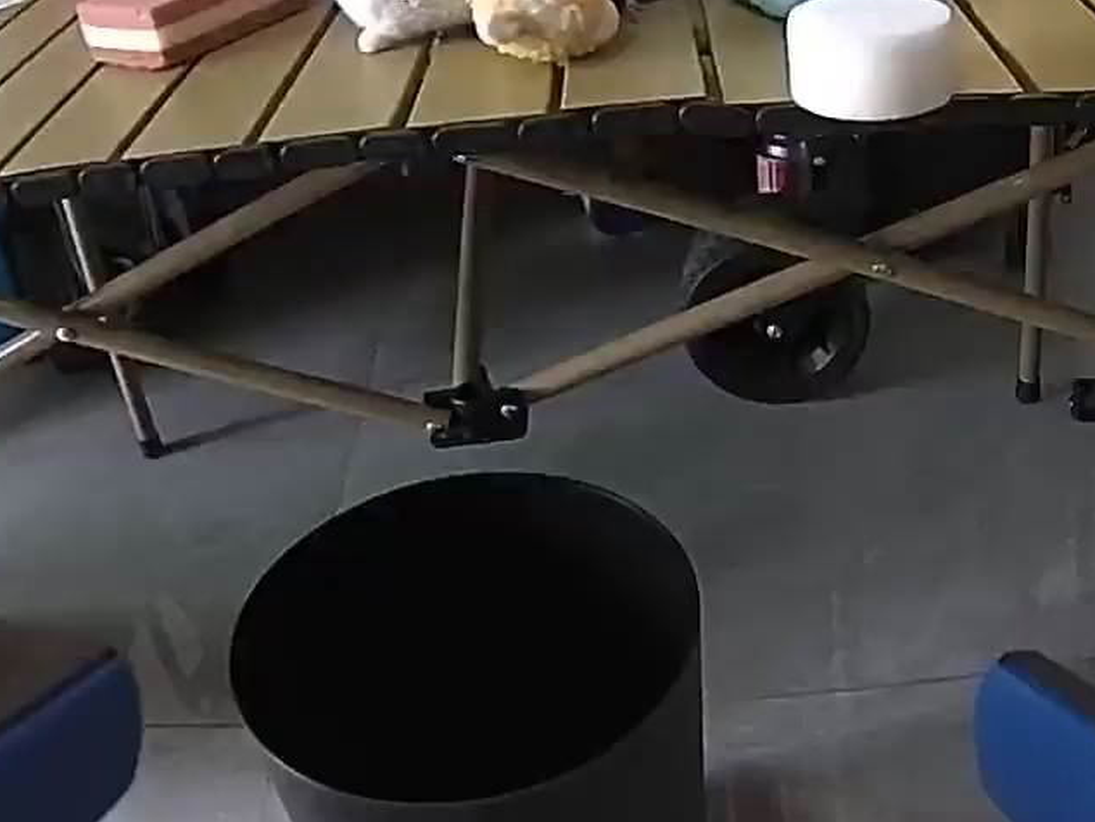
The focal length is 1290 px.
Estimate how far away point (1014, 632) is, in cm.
88.9
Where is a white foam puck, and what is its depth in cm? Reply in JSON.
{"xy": [871, 59], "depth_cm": 43.1}
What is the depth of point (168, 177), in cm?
49.8
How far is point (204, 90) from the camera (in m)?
0.56
